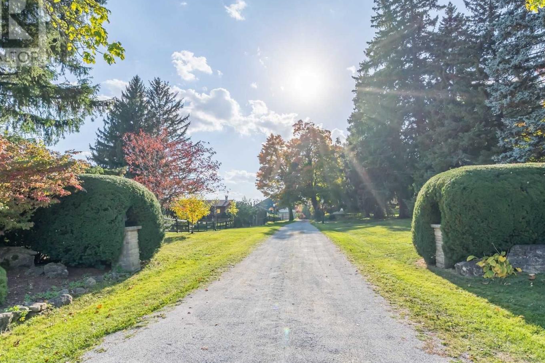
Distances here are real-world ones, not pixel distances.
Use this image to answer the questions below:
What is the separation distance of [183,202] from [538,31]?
18.9 metres

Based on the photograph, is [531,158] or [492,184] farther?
[531,158]

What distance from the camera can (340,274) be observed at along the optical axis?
6019mm

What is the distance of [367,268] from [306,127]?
93.0ft

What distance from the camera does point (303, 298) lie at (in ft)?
14.7

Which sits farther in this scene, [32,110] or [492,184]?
[32,110]

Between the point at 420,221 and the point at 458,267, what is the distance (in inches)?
58.5

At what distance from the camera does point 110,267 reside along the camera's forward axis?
684 cm

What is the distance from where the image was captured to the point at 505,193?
16.6 feet

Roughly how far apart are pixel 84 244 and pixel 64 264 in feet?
2.34

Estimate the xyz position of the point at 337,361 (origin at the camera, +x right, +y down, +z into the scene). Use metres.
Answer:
(0.68, 1.89, 2.55)

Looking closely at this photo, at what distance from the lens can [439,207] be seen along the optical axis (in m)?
5.84

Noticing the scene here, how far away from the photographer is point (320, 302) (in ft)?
14.1

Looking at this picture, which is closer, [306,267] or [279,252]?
[306,267]

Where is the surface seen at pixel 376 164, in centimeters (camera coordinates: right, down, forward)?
(966, -150, 2275)

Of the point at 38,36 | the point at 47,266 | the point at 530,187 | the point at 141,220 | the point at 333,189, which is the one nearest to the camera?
the point at 530,187

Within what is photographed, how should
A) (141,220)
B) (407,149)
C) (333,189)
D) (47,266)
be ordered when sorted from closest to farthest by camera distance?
(47,266), (141,220), (407,149), (333,189)

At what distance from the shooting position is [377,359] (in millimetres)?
2542

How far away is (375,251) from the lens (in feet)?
28.2

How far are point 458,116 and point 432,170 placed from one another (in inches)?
150

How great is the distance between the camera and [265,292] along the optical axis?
4.91m

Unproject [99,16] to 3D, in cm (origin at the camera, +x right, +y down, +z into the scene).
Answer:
(-262, -251, 423)

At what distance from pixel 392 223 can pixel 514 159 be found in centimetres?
923
